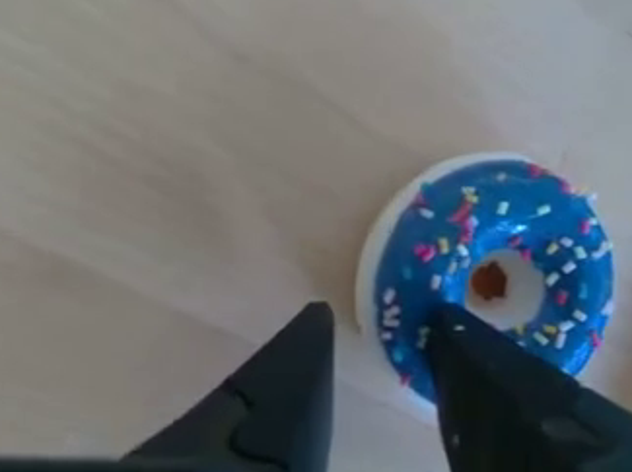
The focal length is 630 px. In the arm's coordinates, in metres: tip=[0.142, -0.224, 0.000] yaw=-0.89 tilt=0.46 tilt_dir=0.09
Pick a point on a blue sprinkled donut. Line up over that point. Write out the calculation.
Blue sprinkled donut: pixel (502, 280)
Spot straight below the gripper: (390, 347)
Gap right in the picture: about 0.024 m
Gap up in the picture: about 0.012 m
Picture right, in the arm's axes = (cos(yaw), sin(yaw)) = (cos(-0.89), sin(-0.89)) = (0.629, -0.777)
Picture up, in the arm's axes = (-sin(yaw), cos(yaw)) = (0.777, 0.629)
Move = gap right * picture right + gap up * picture up = 0.024 * (0.629, -0.777) + 0.012 * (0.777, 0.629) = (0.024, -0.011) m
New position = tip + move = (0.142, -0.224) + (0.024, -0.011) = (0.166, -0.235) m
Distance to move = sqrt(0.024^2 + (-0.011)^2) = 0.026 m
Lined up to begin with (within 0.02 m)? 0.026 >= 0.02, so no
